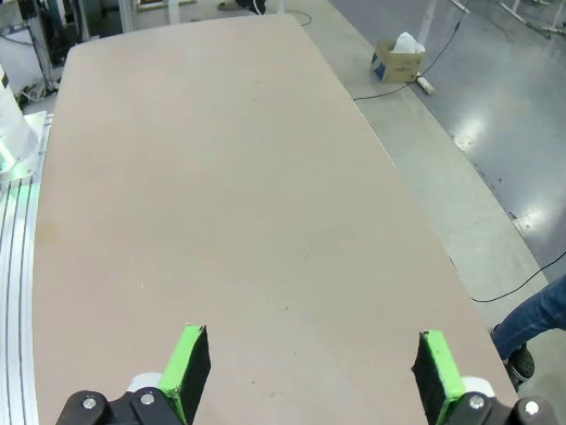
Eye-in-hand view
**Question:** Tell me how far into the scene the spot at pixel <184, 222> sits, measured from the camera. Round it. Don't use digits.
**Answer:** fifty-six centimetres

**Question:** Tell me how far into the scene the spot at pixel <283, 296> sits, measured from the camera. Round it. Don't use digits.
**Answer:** fifty centimetres

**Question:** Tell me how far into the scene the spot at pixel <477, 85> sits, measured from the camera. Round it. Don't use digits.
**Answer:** two hundred fifty-one centimetres

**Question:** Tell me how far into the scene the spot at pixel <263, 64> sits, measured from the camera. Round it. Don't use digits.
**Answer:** eighty-two centimetres

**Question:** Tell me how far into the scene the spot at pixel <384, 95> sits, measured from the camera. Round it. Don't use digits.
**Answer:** two hundred thirty-one centimetres

